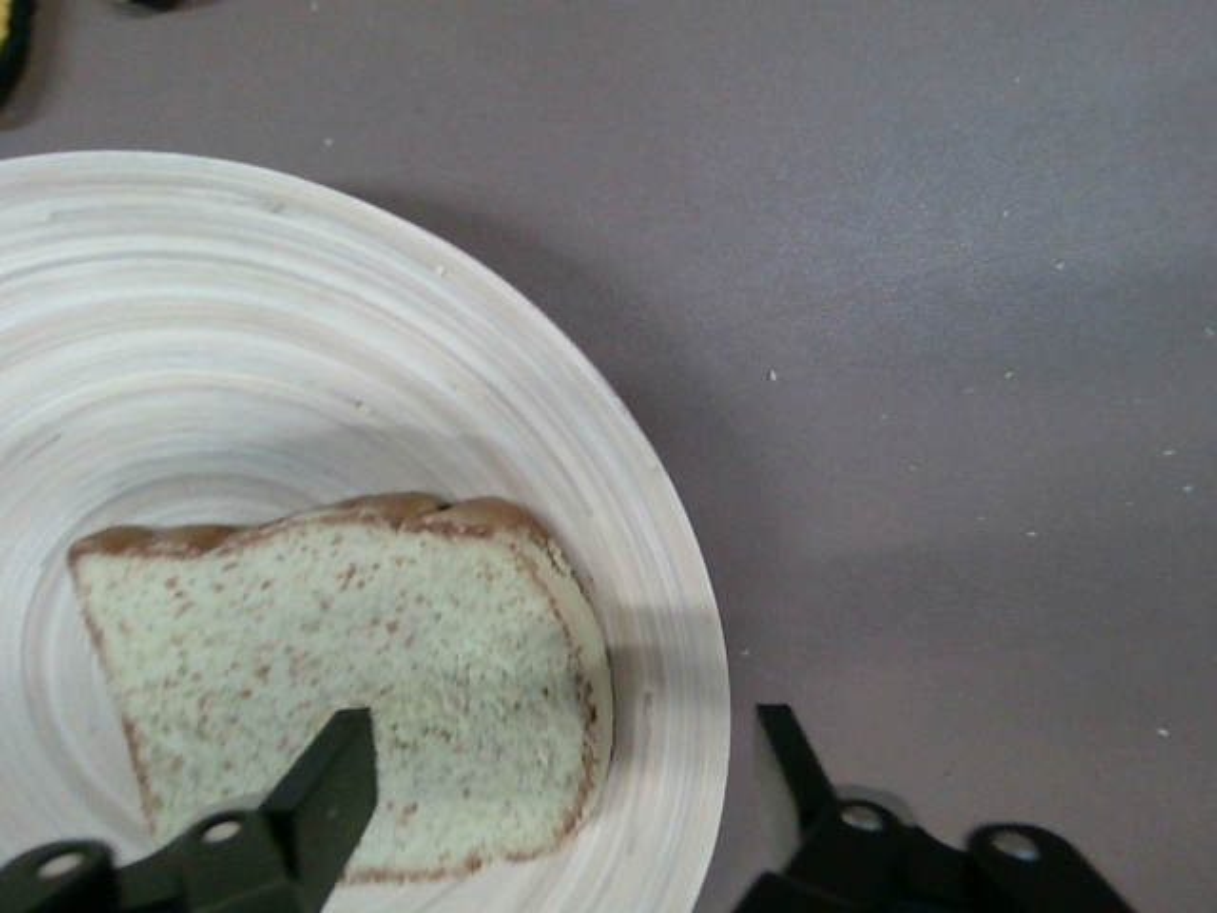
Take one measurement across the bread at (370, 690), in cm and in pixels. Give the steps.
Physical size ≈ 13.5 cm
Endpoints: (124, 721), (606, 662)
Apparent size = sqrt((606 - 124)^2 + (721 - 662)^2) = 486 px
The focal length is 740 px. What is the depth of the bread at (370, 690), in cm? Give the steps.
Depth = focal length * physical size / apparent size = 740 * 13.5 / 486 = 20.6 cm
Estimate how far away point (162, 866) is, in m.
0.104
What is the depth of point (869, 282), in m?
0.214
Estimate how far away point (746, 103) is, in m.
0.207
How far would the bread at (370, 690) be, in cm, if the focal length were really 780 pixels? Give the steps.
Depth = focal length * physical size / apparent size = 780 * 13.5 / 486 = 21.7 cm
